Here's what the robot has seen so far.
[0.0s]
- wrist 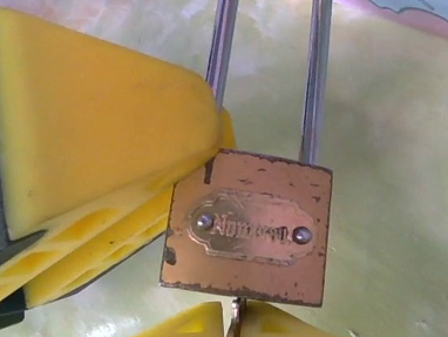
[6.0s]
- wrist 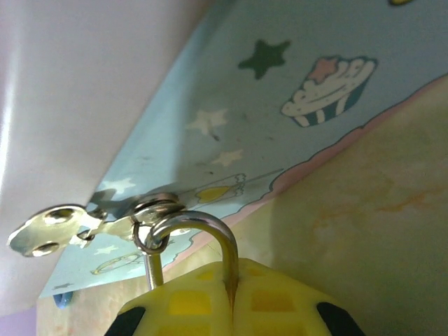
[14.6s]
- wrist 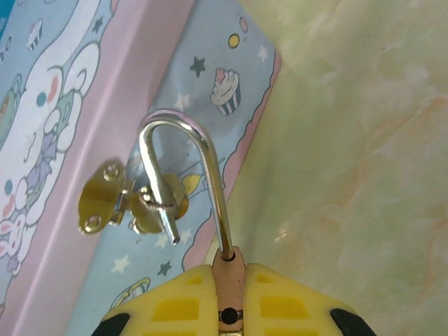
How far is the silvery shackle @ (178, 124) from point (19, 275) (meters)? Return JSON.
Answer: {"value_m": 0.065}
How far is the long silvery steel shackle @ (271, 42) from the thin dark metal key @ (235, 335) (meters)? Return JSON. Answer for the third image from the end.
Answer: {"value_m": 0.099}
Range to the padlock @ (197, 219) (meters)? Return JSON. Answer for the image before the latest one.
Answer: {"value_m": 0.078}
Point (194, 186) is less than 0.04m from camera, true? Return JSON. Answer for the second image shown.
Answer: {"value": false}
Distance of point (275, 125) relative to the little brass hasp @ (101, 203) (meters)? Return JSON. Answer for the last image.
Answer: {"value_m": 0.080}
